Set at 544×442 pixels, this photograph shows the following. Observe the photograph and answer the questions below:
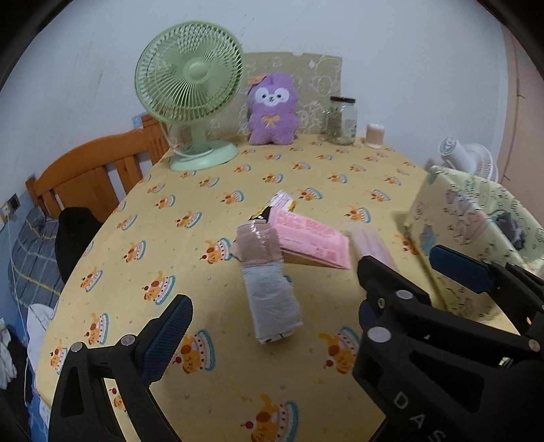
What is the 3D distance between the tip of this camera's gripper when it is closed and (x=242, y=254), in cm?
4.2

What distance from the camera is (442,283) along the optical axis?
0.157 metres

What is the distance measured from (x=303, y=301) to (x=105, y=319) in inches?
7.90

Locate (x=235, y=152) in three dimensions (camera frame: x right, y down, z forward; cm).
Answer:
(-9.3, -20.5, 46.8)

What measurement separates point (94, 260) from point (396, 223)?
0.426 m

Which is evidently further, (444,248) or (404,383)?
(444,248)

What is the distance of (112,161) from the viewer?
0.542 m

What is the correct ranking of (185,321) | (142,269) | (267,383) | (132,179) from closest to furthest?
(185,321)
(267,383)
(142,269)
(132,179)

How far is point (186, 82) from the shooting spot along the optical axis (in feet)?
0.853

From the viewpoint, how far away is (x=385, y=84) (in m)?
0.484

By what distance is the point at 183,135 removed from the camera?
56.6 centimetres

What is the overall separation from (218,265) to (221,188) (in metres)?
0.171

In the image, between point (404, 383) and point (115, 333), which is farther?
point (115, 333)

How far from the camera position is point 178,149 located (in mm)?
452

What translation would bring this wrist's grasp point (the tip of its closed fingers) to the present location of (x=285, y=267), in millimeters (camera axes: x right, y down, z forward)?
(11, -6, 73)

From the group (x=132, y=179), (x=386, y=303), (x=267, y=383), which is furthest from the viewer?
(x=132, y=179)

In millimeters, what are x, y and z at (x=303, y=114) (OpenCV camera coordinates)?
(91, -383, 563)

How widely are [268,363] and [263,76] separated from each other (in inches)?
24.60

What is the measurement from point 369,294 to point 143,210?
34.2 centimetres

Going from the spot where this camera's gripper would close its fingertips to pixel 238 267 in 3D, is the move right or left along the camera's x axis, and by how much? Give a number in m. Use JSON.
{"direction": "left", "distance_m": 0.035}

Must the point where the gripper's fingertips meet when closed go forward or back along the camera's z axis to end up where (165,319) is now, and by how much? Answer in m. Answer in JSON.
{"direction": "back", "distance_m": 0.048}

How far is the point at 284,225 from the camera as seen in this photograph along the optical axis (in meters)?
0.188

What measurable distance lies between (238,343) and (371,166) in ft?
1.395

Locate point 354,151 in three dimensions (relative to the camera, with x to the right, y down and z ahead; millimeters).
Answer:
(210, -226, 485)

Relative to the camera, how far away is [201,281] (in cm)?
19.4

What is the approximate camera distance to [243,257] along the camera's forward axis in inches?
6.18

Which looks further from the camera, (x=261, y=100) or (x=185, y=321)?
(x=261, y=100)
